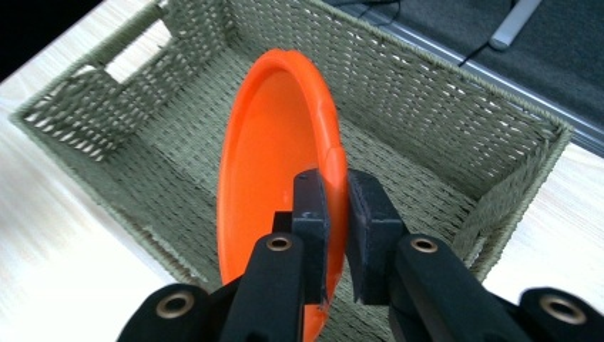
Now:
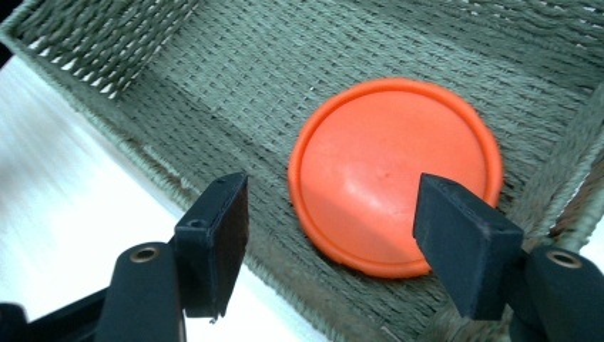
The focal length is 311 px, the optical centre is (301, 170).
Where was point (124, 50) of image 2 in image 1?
[117, 121]
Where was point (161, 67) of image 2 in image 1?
[148, 135]
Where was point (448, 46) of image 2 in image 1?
[388, 150]
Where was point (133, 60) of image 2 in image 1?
[122, 128]
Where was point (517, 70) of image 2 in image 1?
[434, 176]
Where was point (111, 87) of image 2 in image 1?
[100, 151]
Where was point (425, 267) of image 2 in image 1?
hidden
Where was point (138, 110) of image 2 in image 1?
[124, 173]
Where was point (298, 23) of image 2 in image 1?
hidden
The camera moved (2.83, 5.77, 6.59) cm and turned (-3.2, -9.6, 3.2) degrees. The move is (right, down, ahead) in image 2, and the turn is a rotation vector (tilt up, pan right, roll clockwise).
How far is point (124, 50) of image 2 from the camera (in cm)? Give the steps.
Same point in image 1: (117, 121)
Lens distortion: small
Corrected for the turn = (117, 121) rotated by (3.2, 9.6, -3.2) degrees = (178, 116)
Parallax in y = 116 - 50 = 66 px
Pixels from centre = 116 - 170 = -54 px
Depth = (focal length · move down - pixels from centre · move ahead) / parallax = (311 · 5.77 - (-54) · 6.59) / 66 = (1794.47 - (-355.86)) / 66 = 2150.33 / 66 = 32.6 cm
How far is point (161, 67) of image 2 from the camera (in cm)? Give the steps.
Same point in image 1: (148, 135)
Lens distortion: small
Corrected for the turn = (148, 135) rotated by (3.2, 9.6, -3.2) degrees = (205, 127)
Parallax in y = 127 - 67 = 60 px
Pixels from centre = 127 - 170 = -43 px
Depth = (focal length · move down - pixels from centre · move ahead) / parallax = (311 · 5.77 - (-43) · 6.59) / 60 = (1794.47 - (-283.37)) / 60 = 2077.84 / 60 = 34.6 cm
